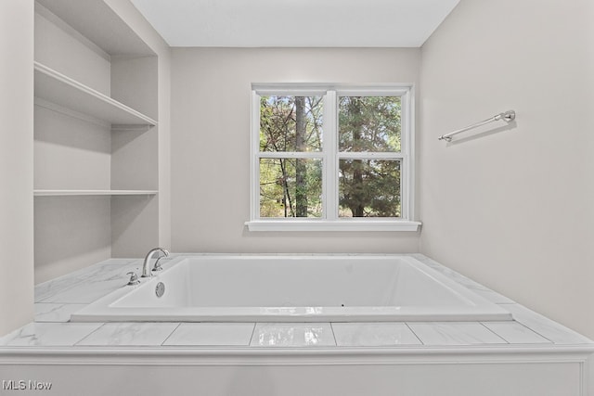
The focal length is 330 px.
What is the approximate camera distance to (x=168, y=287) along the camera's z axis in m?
2.03

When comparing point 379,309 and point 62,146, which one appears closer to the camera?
point 379,309

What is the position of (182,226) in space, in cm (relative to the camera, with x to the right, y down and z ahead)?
(-92, 23, 263)

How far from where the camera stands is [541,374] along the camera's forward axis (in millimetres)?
1109

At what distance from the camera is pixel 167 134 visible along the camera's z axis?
258 cm

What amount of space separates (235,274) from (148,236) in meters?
0.73

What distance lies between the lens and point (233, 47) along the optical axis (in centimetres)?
258

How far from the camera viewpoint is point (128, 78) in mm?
2434

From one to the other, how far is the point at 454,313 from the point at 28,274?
166 centimetres

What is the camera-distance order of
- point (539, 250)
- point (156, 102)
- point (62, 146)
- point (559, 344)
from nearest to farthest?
point (559, 344), point (539, 250), point (62, 146), point (156, 102)

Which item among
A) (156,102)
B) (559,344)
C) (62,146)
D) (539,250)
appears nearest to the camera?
(559,344)

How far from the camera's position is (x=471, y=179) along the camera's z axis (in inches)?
73.8

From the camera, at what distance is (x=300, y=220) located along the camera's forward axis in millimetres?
2723

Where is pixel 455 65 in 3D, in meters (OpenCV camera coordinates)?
(0.99, -0.83, 2.07)

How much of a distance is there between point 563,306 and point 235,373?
124cm

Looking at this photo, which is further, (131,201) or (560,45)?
(131,201)

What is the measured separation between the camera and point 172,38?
246 cm

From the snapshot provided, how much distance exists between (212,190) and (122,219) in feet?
2.26

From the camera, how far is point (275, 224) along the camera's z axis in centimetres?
260

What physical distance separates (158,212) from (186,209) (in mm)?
229

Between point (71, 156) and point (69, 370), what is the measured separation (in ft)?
4.58

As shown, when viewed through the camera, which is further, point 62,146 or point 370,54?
point 370,54

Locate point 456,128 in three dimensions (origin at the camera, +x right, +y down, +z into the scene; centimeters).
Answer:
(99, -44, 205)
